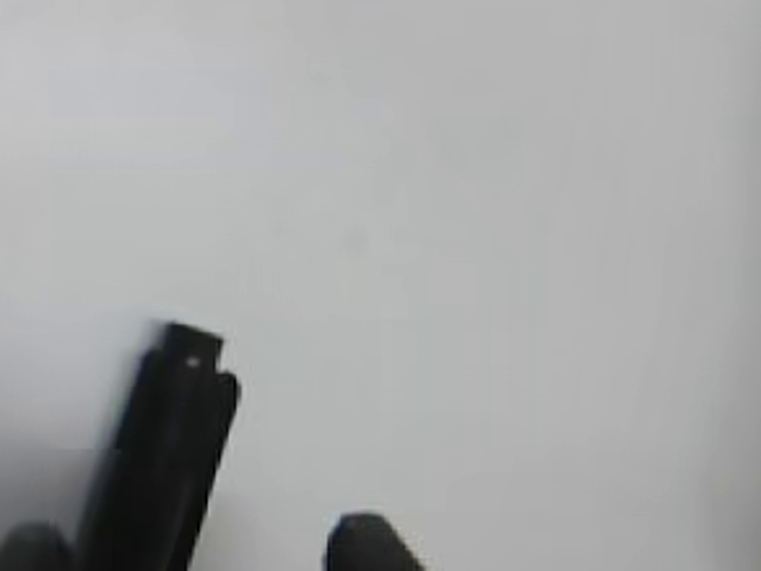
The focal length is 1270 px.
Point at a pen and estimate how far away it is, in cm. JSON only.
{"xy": [157, 515], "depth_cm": 15.3}
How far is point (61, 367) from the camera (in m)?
0.155
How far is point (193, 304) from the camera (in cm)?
16.0
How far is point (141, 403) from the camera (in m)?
0.154
